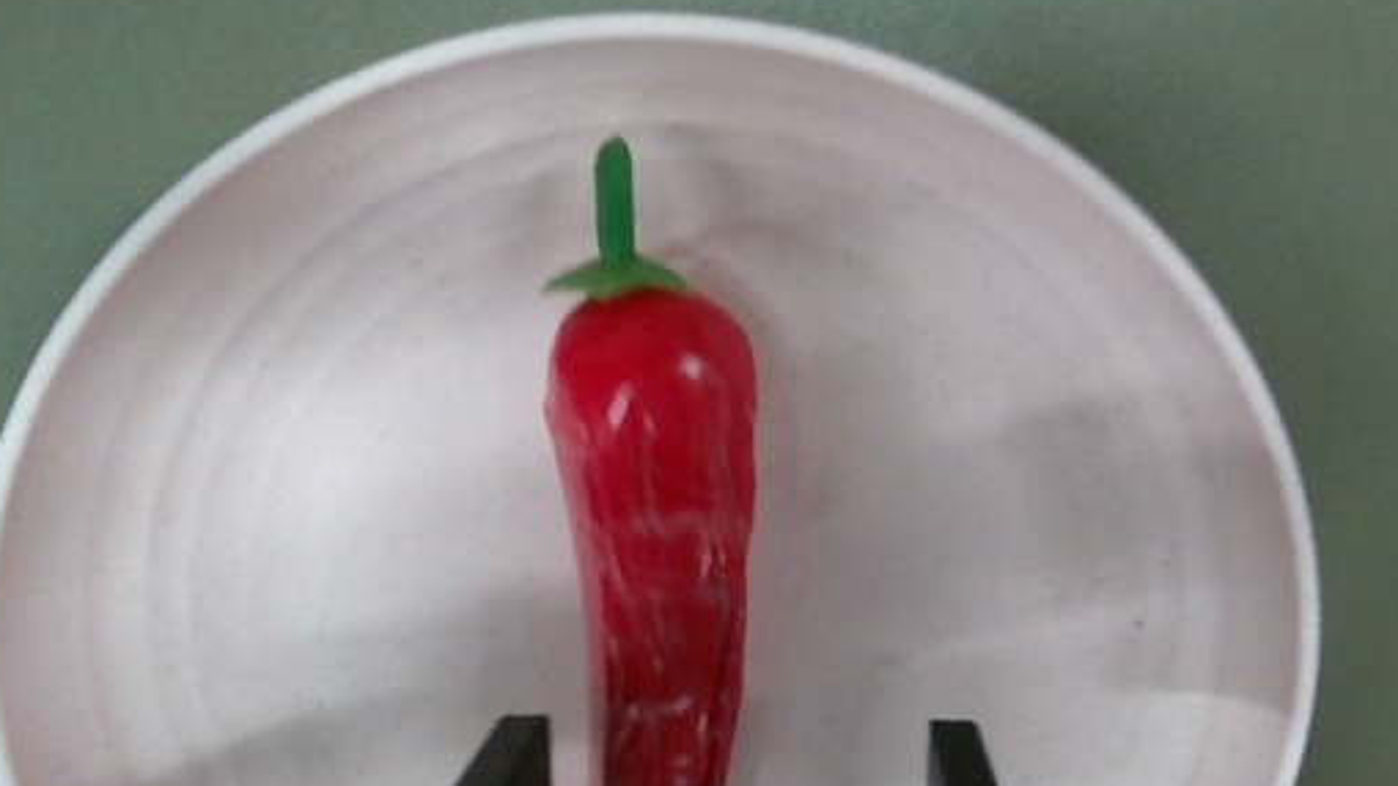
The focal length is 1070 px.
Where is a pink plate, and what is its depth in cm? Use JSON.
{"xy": [1069, 526], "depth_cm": 16.9}
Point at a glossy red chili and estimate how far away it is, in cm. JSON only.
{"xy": [652, 553], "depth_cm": 14.8}
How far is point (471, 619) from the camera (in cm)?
17.3
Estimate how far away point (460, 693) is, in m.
0.18
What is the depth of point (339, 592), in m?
0.17
